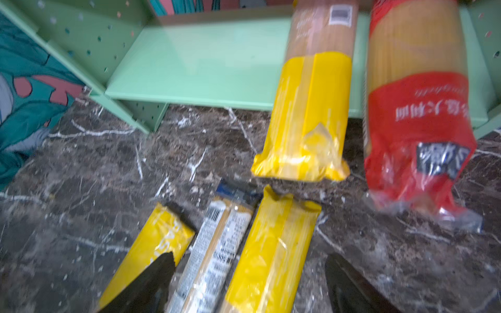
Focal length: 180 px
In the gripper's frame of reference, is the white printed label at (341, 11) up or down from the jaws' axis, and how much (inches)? 6 in up.
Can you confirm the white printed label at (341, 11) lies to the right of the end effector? Yes.
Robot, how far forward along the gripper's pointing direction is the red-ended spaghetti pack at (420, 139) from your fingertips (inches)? 2 in.
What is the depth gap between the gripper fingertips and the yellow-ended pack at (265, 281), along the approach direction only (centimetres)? 8 cm.
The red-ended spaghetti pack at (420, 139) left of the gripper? No.
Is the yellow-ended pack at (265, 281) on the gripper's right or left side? Right.
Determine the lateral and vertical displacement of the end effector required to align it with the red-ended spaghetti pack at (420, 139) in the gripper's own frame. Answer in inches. 5 in to the right and 2 in up.
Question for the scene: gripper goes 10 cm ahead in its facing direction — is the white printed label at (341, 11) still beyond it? Yes.
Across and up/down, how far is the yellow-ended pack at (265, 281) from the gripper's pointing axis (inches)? 1 in to the right and 6 in down.
